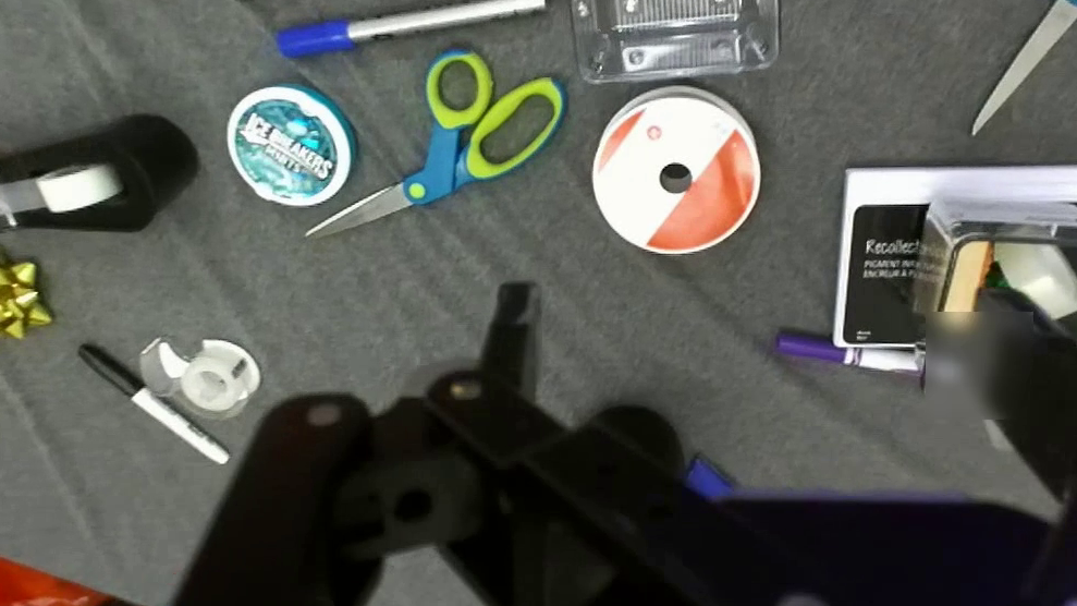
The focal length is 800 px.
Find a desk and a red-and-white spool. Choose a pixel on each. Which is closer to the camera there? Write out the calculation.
Desk: at (384, 302), depth ≈ 56.2 cm
Red-and-white spool: at (639, 186), depth ≈ 48.4 cm
Depths: 48.4 < 56.2
Closer: red-and-white spool
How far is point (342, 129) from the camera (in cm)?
49.7
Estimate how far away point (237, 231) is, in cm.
54.9
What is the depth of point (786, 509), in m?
0.10
